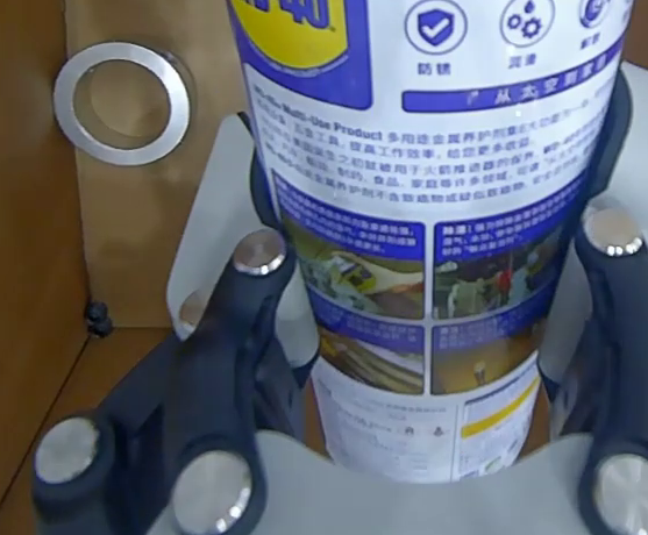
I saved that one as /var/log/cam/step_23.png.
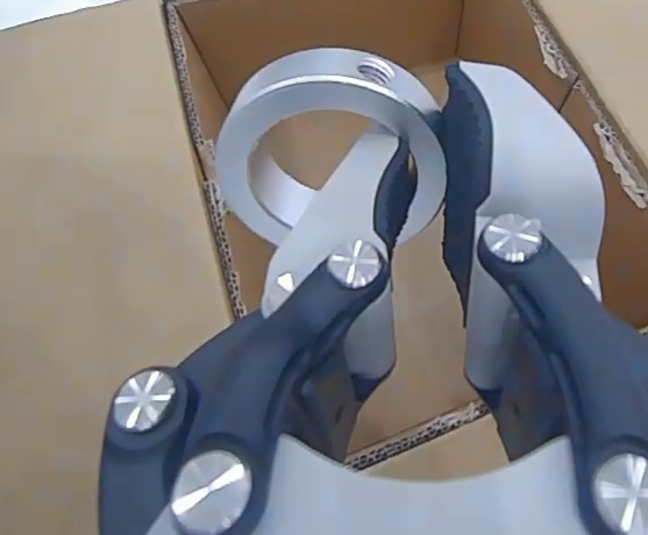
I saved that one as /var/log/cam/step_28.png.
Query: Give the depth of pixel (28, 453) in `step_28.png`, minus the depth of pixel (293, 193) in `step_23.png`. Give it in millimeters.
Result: 197
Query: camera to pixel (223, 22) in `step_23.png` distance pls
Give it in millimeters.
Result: 219
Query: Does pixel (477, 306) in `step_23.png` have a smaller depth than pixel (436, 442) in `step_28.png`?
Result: yes
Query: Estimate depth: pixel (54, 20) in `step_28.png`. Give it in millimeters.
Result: 361
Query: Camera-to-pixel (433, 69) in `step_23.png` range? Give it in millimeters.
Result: 63
